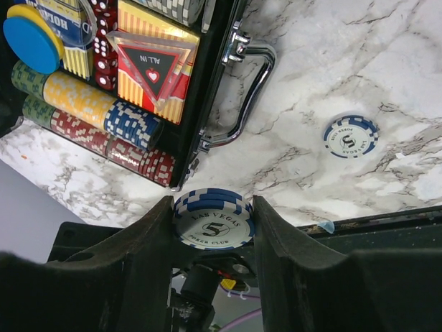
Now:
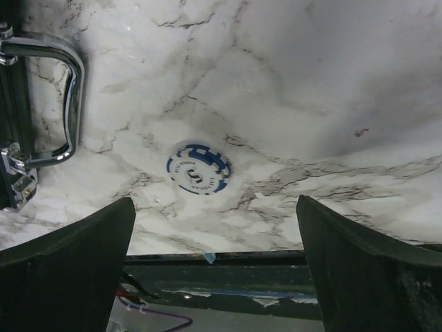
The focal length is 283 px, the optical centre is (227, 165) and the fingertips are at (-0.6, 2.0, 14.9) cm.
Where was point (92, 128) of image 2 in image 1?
[259, 112]
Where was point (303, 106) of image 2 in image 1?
out of view
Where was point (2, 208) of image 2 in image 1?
[172, 187]
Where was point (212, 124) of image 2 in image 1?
[371, 96]
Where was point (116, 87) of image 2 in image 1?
[294, 75]
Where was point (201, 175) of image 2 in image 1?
[354, 140]
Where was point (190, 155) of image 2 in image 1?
[350, 123]
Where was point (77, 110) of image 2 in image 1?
[257, 97]
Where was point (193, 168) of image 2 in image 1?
[349, 134]
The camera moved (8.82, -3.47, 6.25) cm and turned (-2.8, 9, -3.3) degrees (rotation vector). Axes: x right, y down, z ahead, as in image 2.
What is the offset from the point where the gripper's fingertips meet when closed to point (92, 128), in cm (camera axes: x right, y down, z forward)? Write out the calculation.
In image 1: (259, 112)
Lens distortion: small
Corrected for the turn = (259, 112) rotated by (2.8, -9, 3.3) degrees = (218, 99)
Disparity in x = 218 - 92 = 126 px
Pixels from centre = 218 - 227 = -9 px
Depth = (focal length × move right - pixels from centre × move ahead) / disparity = (283 × 8.82 - (-9) × 6.25) / 126 = (2496.06 - (-56.25)) / 126 = 2552.31 / 126 = 20.3 cm
Right of the camera = (x - centre x) × depth / focal length = (92 - 227) × 20.3 / 283 = -9.7 cm
Down from the camera = (y - centre y) × depth / focal length = (128 - 165) × 20.3 / 283 = -2.7 cm
From the fingertips = (right, down, depth) - fingertips = (-9.7, -2.7, 20.3) - (-0.6, 2.0, 14.9) = (-9.1, -4.7, 5.4) cm
Would the fingertips close on that exact spot? no
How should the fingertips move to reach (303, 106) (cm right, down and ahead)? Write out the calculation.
In image 1: out of view, so can't triangulate
Estimated depth ≈ 14.1 cm
Right of the camera = (x - centre x) × depth / focal length = (303 - 227) × 14.1 / 283 = 3.8 cm
Down from the camera = (y - centre y) × depth / focal length = (106 - 165) × 14.1 / 283 = -2.9 cm
From the fingertips = (right, down, depth) - fingertips = (3.8, -2.9, 14.1) - (-0.6, 2.0, 14.9) = (4.4, -4.9, -0.8) cm
Would the fingertips close on that exact spot? no
